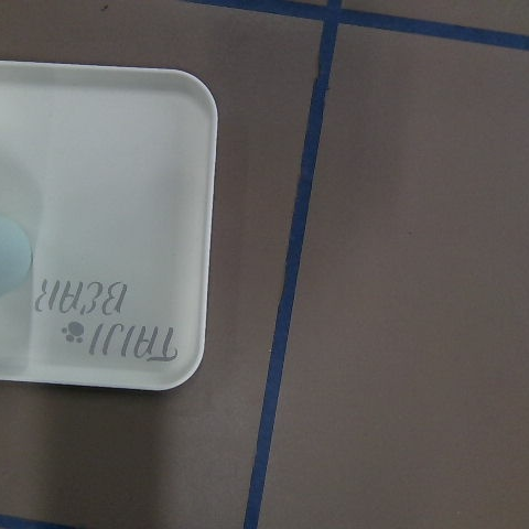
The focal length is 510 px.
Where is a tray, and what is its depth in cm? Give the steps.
Position in the image: (94, 154)
Endpoints: (28, 380), (45, 63)
Size in pixels = √((45 − 28)² + (380 − 63)²) = 317 px
Real size ≈ 22.4 cm
Distance = focal length × real size ÷ size in pixels = 510 × 22.4 ÷ 317 = 36.0 cm
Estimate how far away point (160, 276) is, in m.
0.365
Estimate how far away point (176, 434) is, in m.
0.372
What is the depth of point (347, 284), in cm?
36.4
